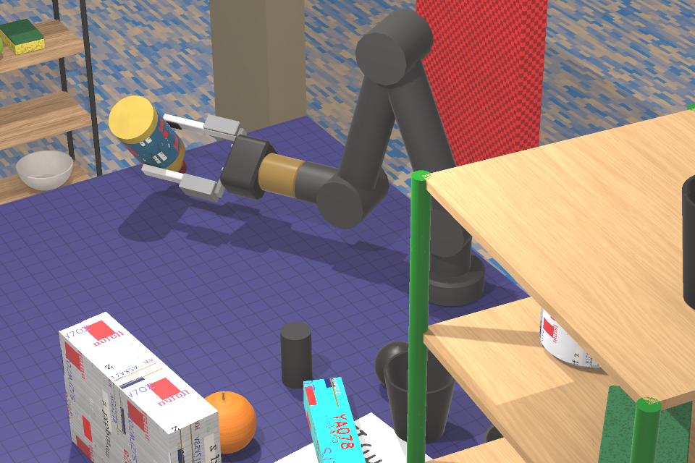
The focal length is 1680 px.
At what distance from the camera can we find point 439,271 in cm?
207.5

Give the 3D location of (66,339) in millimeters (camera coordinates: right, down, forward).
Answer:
(-297, 114, 1775)

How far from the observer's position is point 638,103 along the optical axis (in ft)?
12.663

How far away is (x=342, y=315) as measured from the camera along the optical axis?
2066 millimetres

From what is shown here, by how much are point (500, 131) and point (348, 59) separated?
2.830 feet

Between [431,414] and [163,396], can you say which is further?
[431,414]

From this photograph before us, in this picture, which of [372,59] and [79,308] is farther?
[79,308]

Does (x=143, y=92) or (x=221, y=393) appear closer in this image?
(x=221, y=393)

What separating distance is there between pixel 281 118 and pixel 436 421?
49.09 inches

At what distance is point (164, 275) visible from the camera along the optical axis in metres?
2.142

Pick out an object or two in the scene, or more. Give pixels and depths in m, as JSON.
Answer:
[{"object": "cylinder", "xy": [296, 354], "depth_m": 1.917}, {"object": "bottle", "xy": [147, 134], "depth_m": 2.154}]

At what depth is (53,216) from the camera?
2.265 meters

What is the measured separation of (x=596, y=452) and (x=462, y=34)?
79.92 inches

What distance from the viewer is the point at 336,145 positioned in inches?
95.47

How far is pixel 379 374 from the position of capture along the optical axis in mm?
1918

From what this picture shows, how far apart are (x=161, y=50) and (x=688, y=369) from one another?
10.033ft

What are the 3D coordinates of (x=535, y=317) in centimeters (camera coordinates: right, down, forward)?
(16.8, 7.7, 150.2)

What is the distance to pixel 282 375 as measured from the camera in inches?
76.64
